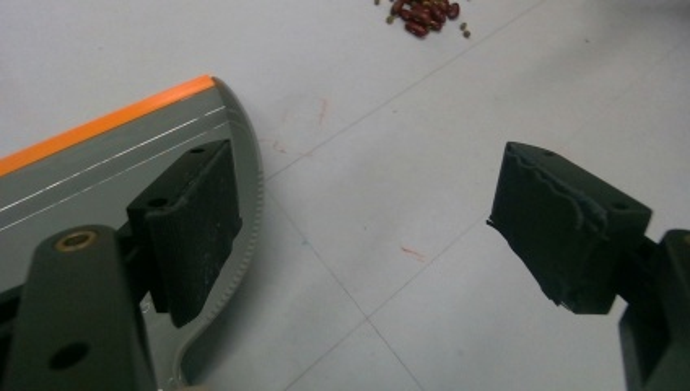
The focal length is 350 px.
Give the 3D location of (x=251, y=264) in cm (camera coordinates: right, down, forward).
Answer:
(-4.8, 3.5, 18.1)

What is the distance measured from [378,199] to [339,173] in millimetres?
27

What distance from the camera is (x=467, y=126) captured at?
0.732 feet

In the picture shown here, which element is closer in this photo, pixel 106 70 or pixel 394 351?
pixel 394 351

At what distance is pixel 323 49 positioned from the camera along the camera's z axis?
242 mm

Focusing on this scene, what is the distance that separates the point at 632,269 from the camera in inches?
2.81

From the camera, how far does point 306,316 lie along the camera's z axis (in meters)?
0.172

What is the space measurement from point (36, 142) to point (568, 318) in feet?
1.005

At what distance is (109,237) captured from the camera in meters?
0.070

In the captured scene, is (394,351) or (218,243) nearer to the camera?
(218,243)

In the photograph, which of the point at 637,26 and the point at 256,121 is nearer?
the point at 256,121

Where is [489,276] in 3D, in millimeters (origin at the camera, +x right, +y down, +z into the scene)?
(76, 42, 185)

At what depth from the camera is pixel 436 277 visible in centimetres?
18.4

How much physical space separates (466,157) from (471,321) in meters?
0.095

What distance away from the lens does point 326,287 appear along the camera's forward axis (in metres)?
0.179

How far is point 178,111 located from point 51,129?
7.2cm

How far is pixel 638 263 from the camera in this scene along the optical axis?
7.0 centimetres
